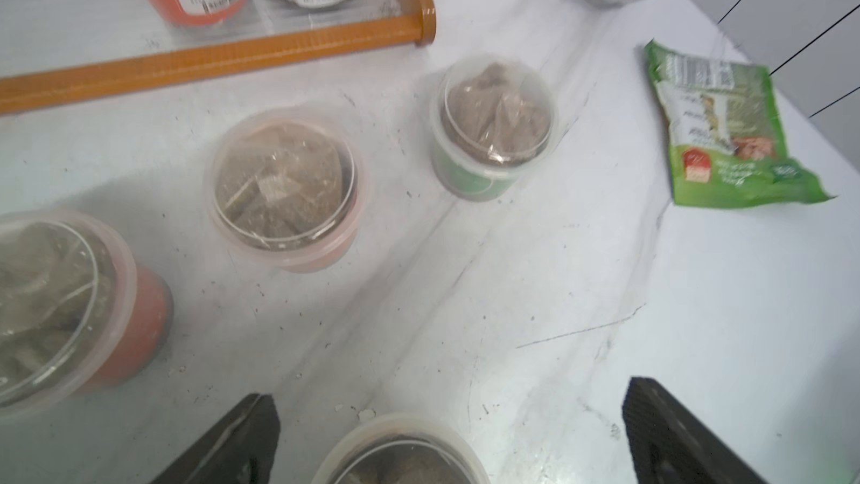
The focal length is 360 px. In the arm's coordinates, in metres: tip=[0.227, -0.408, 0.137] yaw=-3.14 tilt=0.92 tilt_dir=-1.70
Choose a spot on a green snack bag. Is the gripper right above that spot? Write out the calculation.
Green snack bag: pixel (732, 167)
Spot straight below the gripper: (389, 390)
Gap right in the image ~ 0.255 m
Gap up in the image ~ 0.144 m
Image right, in the arm's axes = (cos(yaw), sin(yaw)) = (cos(-3.14), sin(-3.14)) = (-1.000, -0.002)
Image up, in the arm's axes = (-sin(yaw), cos(yaw)) = (0.002, -1.000)
Move = gap right * image right + gap up * image up = 0.255 * (-1.000, -0.002) + 0.144 * (0.002, -1.000) = (-0.255, -0.145) m
Goal = tip + move = (0.227, -0.408) + (-0.255, -0.145) = (-0.028, -0.553) m
Distance to move = sqrt((-0.255)**2 + (-0.145)**2) = 0.293 m
Lined up (within 0.02 m)? 0.293 >= 0.02, so no
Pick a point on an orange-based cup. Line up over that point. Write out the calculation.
Orange-based cup: pixel (36, 315)
Spot straight below the gripper: (389, 390)
Gap right in the image ~ -0.138 m
Gap up in the image ~ 0.025 m
Image right, in the arm's axes = (cos(yaw), sin(yaw)) = (cos(-3.14), sin(-3.14)) = (-1.000, -0.002)
Image up, in the arm's axes = (-sin(yaw), cos(yaw)) = (0.002, -1.000)
Move = gap right * image right + gap up * image up = -0.138 * (-1.000, -0.002) + 0.025 * (0.002, -1.000) = (0.138, -0.025) m
Goal = tip + move = (0.227, -0.408) + (0.138, -0.025) = (0.365, -0.433) m
Distance to move = sqrt(0.138**2 + (-0.025)**2) = 0.140 m
Lined up before moving (within 0.02 m)? 0.140 >= 0.02, so no
